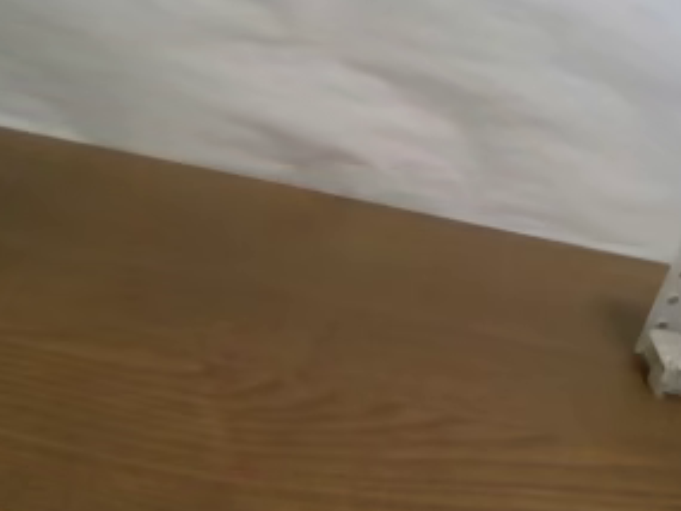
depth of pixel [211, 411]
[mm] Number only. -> 380
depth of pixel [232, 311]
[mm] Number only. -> 462
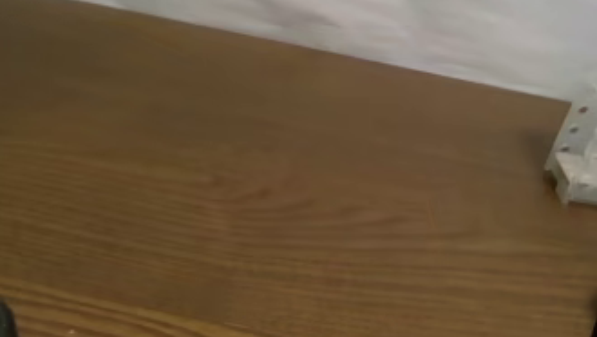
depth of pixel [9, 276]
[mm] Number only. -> 318
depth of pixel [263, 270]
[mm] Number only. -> 352
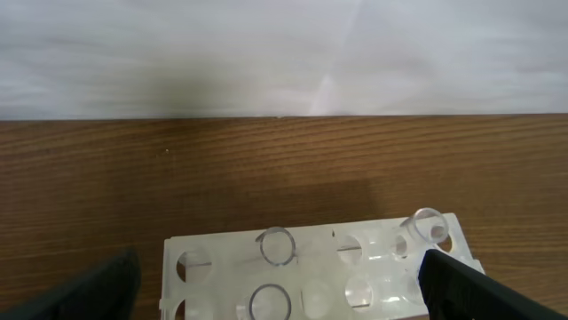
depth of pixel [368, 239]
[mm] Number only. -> 169
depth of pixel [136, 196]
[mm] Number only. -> 252
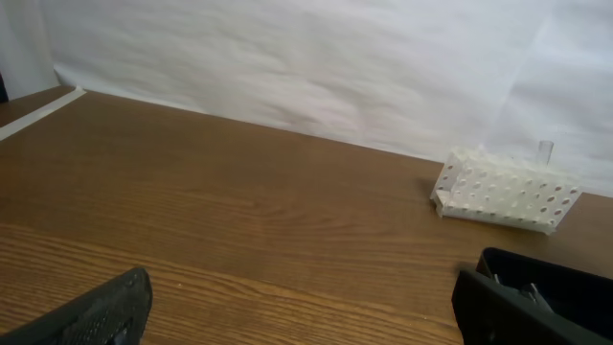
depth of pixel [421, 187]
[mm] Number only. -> 528
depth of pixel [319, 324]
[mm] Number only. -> 277
